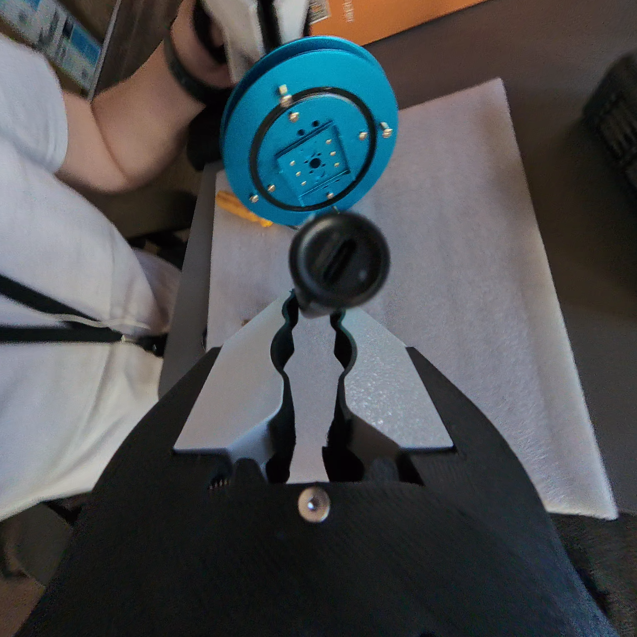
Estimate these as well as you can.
<question>Which of the point at (73, 102) or the square recessed plate at (313, 165) is the shorter distance from the camera?</question>
<answer>The square recessed plate at (313, 165) is closest.</answer>
<question>Calculate the distance from the screwdriver at (339, 258) to the square recessed plate at (313, 165).</question>
<answer>Just about 14.8 cm.</answer>
<question>the camera and the screwdriver at (339, 258) less than 13 cm apart?</question>
<answer>yes</answer>
<question>So how far away from us is the point at (427, 82) in this picture?</question>
<answer>Approximately 24.2 cm.</answer>
